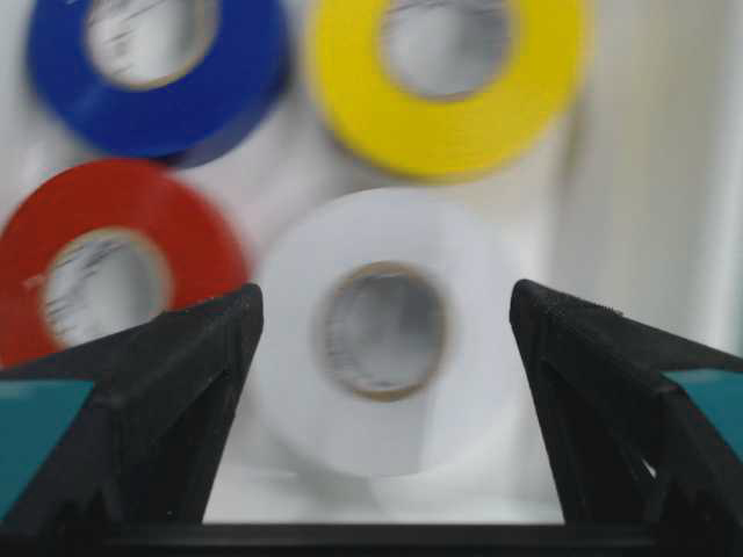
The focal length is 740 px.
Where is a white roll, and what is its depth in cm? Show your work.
Location: (388, 359)
Edge pixels: (383, 189), (383, 475)
Size in the image = 475 - 189 = 286 px
Actual size: about 7.4 cm
Distance from the camera = focal length * actual size / size in the image = 740 * 7.4 / 286 = 19.1 cm
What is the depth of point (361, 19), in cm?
19.6
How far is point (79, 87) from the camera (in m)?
0.205
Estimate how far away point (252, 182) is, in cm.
21.7
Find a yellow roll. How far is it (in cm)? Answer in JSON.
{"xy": [460, 136], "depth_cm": 19.2}
